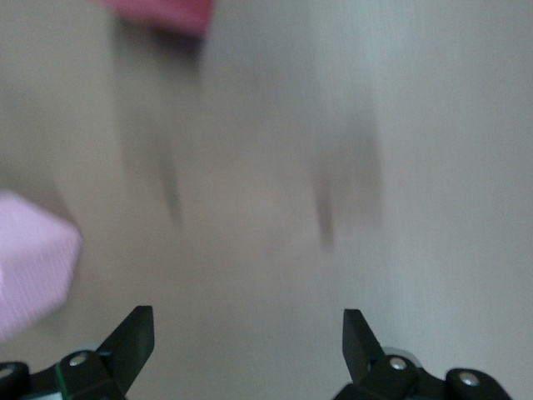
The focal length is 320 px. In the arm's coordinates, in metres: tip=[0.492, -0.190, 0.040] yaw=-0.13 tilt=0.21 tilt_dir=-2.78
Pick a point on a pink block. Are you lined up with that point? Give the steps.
Pink block: pixel (181, 16)
Spot straight below the gripper: (267, 284)
Offset right in the image: about -0.035 m
Offset up in the image: about 0.155 m
Image right, in the arm's axes = (cos(yaw), sin(yaw)) = (cos(-0.13), sin(-0.13)) = (0.992, -0.130)
Image up, in the arm's axes = (-sin(yaw), cos(yaw)) = (0.130, 0.992)
Move = offset right * image right + offset up * image up = -0.035 * (0.992, -0.130) + 0.155 * (0.130, 0.992) = (-0.015, 0.158) m
New position = tip + move = (0.492, -0.190) + (-0.015, 0.158) = (0.477, -0.032) m
Distance to move = sqrt((-0.015)^2 + 0.158^2) = 0.159 m
Lined up (within 0.02 m)? 0.159 >= 0.02, so no
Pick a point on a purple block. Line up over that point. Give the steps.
Purple block: pixel (39, 243)
Spot straight below the gripper: (267, 284)
Offset right in the image: about -0.146 m
Offset up in the image: about 0.030 m
Image right, in the arm's axes = (cos(yaw), sin(yaw)) = (cos(-0.13), sin(-0.13)) = (0.992, -0.130)
Image up, in the arm's axes = (-sin(yaw), cos(yaw)) = (0.130, 0.992)
Move = offset right * image right + offset up * image up = -0.146 * (0.992, -0.130) + 0.030 * (0.130, 0.992) = (-0.141, 0.049) m
New position = tip + move = (0.492, -0.190) + (-0.141, 0.049) = (0.351, -0.141) m
Distance to move = sqrt((-0.141)^2 + 0.049^2) = 0.149 m
Already lined up (within 0.02 m)? 0.149 >= 0.02, so no
